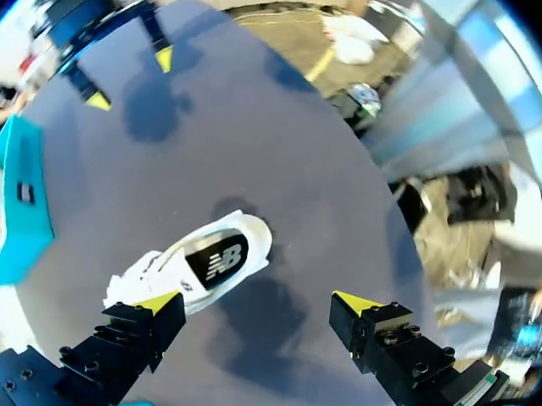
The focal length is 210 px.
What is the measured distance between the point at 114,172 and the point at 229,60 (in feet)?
1.084

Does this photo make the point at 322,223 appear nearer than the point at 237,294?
No

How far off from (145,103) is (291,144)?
306mm

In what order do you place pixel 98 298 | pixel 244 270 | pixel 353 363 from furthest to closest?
pixel 353 363, pixel 98 298, pixel 244 270

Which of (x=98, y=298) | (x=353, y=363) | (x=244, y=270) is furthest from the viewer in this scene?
(x=353, y=363)

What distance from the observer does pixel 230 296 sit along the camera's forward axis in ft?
0.941

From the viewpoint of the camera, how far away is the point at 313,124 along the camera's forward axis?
1.183ft

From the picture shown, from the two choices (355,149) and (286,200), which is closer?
(286,200)

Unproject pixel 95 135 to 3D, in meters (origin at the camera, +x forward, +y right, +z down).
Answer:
(0.301, -0.366, -0.153)

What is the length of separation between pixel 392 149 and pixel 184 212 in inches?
25.82

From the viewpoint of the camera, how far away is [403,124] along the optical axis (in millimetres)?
507

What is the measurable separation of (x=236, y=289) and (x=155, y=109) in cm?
36.1

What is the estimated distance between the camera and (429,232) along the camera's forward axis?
4.025ft

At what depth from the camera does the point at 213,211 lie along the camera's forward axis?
0.308m

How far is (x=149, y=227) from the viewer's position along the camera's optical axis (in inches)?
11.34

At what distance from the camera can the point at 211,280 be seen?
242 mm

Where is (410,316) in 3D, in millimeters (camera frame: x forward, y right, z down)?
(62, 59, 46)

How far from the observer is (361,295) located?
31.4cm

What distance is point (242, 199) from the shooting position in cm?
31.7

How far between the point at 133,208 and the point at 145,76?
1.018 feet

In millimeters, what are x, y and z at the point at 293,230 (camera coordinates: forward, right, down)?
(319, 35, 43)

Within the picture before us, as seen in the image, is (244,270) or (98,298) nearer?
(244,270)

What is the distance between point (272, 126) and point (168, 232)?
0.251 meters
